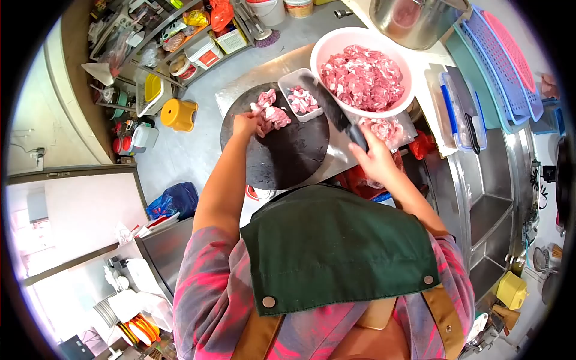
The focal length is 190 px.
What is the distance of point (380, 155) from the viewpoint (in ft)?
1.004

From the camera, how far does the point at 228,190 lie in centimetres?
33.9

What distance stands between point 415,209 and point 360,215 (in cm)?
16.3

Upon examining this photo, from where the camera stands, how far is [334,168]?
58.4cm

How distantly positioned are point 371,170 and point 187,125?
1557 millimetres

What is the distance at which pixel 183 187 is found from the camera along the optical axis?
4.348 feet

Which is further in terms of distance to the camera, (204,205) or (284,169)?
(284,169)

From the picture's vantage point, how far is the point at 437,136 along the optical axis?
0.446 m

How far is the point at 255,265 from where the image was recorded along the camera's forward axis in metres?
0.186

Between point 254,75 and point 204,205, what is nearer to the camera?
point 204,205

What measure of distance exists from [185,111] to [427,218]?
5.601ft

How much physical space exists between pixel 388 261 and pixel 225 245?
21.7cm

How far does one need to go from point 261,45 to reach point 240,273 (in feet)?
5.500

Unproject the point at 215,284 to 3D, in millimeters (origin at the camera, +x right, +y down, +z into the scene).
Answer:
(-89, 121, 183)

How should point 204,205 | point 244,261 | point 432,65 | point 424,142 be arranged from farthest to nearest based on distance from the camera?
point 424,142 > point 432,65 > point 204,205 > point 244,261

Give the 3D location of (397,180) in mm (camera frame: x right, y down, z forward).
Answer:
(203, -5, 308)

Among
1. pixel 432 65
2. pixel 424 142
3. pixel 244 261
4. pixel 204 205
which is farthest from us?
pixel 424 142

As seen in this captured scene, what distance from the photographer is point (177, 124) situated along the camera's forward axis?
1.308 m

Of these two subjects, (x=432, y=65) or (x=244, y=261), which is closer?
(x=244, y=261)

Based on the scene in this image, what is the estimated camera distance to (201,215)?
306mm

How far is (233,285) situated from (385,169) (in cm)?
30.8

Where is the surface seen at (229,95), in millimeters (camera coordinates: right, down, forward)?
(-222, -324, 597)

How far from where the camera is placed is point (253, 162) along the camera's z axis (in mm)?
570
